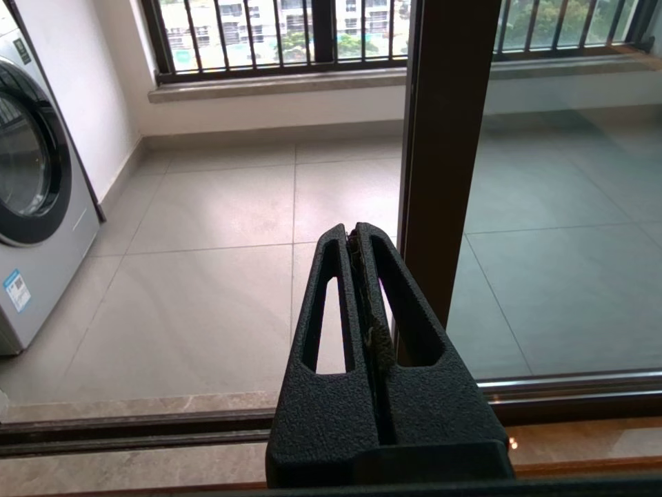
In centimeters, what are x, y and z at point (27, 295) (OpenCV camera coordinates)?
(-76.7, 11.8, 109.6)

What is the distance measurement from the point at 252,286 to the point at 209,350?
227 millimetres

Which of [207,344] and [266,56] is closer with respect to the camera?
[207,344]

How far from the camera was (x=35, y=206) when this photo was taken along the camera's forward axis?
3.703 feet

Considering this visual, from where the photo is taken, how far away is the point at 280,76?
1811 mm

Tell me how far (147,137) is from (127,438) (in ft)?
4.373

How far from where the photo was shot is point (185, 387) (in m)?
1.040

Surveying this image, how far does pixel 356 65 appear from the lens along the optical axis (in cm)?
180.2

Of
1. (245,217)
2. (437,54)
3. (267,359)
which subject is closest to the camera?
(437,54)

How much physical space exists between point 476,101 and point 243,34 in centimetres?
152.9

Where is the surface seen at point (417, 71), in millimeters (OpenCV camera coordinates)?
(96, -196, 497)

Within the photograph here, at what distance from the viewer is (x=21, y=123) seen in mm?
1108

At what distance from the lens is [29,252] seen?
3.613ft

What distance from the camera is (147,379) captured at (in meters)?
1.062

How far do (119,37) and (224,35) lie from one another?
39.2 cm

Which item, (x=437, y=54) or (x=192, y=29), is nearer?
(x=437, y=54)

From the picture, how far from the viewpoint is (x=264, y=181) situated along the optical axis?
1.673 metres

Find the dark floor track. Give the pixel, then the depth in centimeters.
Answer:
[152,429], 93.4 centimeters
